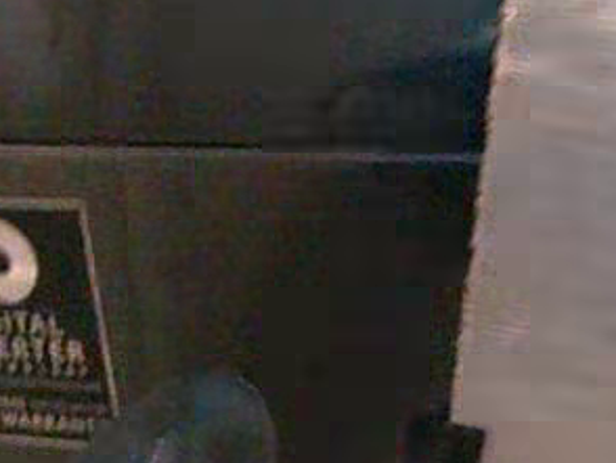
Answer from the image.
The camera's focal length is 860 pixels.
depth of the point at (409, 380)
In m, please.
0.184 m
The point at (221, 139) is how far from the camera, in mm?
179 mm
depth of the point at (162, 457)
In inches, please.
2.9 in
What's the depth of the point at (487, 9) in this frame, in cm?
16.1 cm
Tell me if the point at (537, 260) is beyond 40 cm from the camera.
no
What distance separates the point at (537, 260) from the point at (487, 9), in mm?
49 mm
